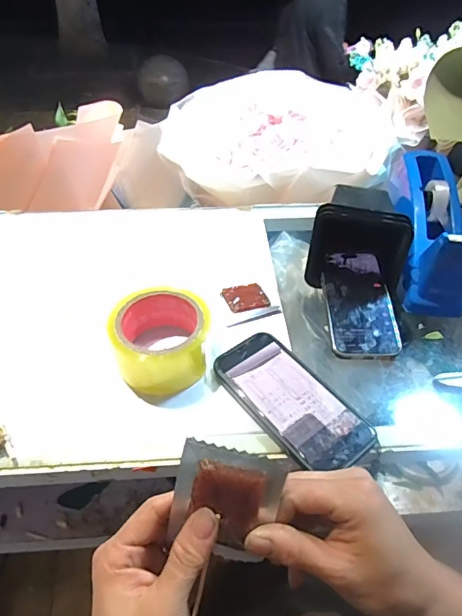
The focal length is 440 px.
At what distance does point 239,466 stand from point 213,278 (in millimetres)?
339

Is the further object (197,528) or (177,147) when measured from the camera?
(177,147)

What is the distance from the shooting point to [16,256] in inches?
23.94

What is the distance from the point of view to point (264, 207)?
0.671 metres

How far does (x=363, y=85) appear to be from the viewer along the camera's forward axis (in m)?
1.333

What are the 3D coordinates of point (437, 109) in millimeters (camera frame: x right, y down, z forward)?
(286, -275, 612)

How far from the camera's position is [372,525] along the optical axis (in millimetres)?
244

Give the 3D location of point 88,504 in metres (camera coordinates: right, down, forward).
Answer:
(-0.169, 0.233, 0.523)

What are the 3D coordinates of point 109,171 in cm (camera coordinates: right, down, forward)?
(-29.3, -32.9, 106.7)

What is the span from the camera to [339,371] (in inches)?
22.29

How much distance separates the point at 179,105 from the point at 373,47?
688 mm

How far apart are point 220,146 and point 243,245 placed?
379 mm

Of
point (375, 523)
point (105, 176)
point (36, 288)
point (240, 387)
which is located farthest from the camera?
point (105, 176)

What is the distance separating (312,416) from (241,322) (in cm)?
14.3

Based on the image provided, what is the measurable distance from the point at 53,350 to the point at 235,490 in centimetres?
30.9

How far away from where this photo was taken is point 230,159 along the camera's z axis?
33.72 inches

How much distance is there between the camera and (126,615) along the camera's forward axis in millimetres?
233

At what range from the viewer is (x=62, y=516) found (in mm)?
511

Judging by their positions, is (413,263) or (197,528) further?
(413,263)

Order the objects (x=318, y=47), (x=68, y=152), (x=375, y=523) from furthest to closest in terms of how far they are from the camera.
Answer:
1. (x=318, y=47)
2. (x=68, y=152)
3. (x=375, y=523)

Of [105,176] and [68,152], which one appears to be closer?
[68,152]

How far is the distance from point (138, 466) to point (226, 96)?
36.30 inches

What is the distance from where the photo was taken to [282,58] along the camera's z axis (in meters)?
2.122
